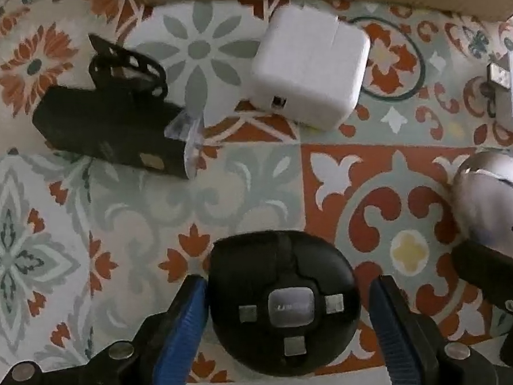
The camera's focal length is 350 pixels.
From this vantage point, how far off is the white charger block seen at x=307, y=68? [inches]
around 5.1 inches

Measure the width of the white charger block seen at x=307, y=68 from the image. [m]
around 0.043 metres

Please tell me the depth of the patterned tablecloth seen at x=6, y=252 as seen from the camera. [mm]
around 123 millimetres

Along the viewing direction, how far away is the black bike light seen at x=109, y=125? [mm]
around 116 millimetres

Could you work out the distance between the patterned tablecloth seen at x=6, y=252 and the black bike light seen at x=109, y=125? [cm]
around 8.4 centimetres

